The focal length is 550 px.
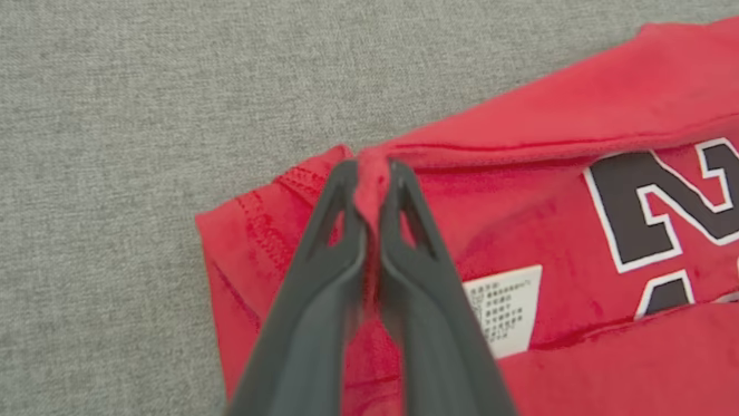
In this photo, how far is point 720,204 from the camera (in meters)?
0.23

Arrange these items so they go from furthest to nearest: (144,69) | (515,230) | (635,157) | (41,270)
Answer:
(635,157)
(515,230)
(144,69)
(41,270)

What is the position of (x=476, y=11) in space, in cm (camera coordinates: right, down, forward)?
(4.4, -8.1, 21.7)

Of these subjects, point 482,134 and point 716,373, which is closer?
point 482,134

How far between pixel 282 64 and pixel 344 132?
0.108 ft

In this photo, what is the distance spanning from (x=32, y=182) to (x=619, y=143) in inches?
7.70

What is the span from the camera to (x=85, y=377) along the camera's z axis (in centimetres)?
14.8

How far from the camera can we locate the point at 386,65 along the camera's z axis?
0.20 metres

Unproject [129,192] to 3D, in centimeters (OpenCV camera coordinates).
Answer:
(-7.2, -0.5, 16.1)

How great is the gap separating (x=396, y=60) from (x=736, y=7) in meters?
0.20

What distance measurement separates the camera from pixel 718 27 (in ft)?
0.78

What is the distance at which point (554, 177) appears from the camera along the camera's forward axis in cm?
20.0

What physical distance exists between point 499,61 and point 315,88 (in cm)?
7.7

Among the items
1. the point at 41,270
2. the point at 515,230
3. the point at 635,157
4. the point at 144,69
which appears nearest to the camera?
the point at 41,270

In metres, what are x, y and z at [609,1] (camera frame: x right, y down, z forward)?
(0.110, -0.094, 0.241)

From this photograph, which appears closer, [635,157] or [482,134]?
[482,134]

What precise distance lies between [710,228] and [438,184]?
12.4 centimetres

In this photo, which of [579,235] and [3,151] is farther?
[579,235]

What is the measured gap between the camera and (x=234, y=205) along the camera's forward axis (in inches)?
6.33

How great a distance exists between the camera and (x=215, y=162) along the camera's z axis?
17.1 centimetres

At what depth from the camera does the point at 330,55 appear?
0.631 feet

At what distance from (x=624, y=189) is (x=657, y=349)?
0.194ft

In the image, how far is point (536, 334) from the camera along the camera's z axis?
19.0 cm
